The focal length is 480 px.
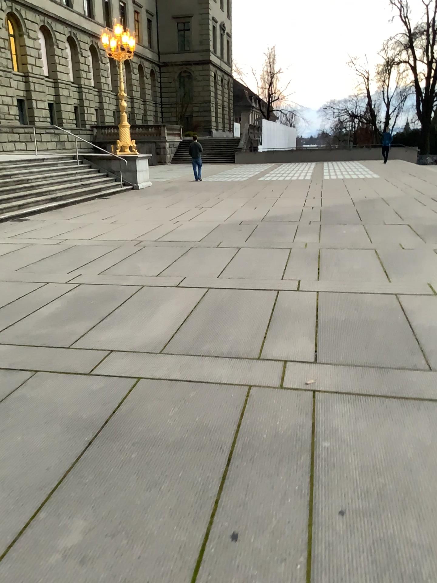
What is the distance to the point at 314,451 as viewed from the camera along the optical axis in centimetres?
241

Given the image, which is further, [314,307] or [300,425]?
[314,307]

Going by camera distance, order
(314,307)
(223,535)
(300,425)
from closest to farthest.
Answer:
(223,535) → (300,425) → (314,307)

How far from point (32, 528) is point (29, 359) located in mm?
1733

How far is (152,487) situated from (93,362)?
57.7 inches

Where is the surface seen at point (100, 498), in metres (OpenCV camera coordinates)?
(-0.51, 0.93, 2.11)

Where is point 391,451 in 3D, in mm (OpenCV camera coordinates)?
(863, 823, 2396)

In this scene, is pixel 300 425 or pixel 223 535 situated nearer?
pixel 223 535

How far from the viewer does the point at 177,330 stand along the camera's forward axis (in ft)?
13.2

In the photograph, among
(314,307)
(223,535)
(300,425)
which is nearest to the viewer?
(223,535)

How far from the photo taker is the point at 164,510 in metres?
2.03

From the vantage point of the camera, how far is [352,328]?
4020 millimetres

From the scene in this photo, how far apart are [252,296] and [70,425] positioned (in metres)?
2.57

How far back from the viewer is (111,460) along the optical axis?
2.37 metres

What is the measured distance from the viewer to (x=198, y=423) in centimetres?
267

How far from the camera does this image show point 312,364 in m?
3.37

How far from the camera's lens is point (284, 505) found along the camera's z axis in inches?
80.7

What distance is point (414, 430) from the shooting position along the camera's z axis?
256 centimetres

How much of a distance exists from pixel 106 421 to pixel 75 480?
0.50 meters

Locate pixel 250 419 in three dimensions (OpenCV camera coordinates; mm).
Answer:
(184, 749, 2701)

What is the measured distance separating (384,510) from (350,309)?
259 centimetres

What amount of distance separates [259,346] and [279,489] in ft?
5.26
